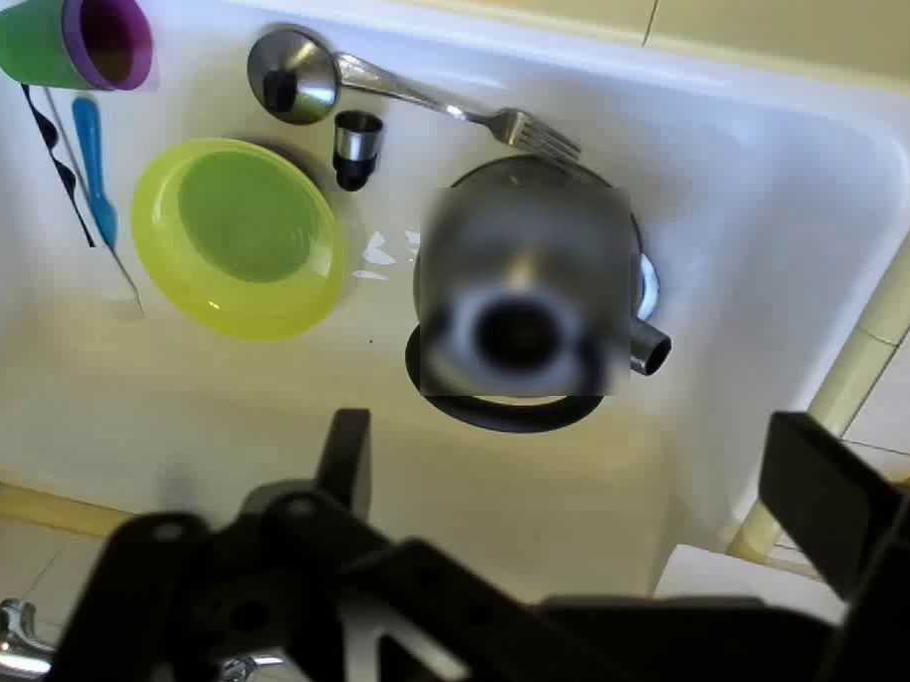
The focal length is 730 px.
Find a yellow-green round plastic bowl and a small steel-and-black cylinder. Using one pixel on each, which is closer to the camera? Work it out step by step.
Yellow-green round plastic bowl: at (168, 249), depth: about 63.7 cm
Small steel-and-black cylinder: at (358, 145), depth: about 56.6 cm
Comparison: 56.6 < 63.7
Answer: small steel-and-black cylinder
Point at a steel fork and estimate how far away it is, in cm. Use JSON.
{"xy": [422, 95], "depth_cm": 55.4}
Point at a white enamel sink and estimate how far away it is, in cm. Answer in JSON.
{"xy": [781, 230], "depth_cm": 51.8}
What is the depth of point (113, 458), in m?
0.709
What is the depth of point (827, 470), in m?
0.133
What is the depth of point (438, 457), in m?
0.754
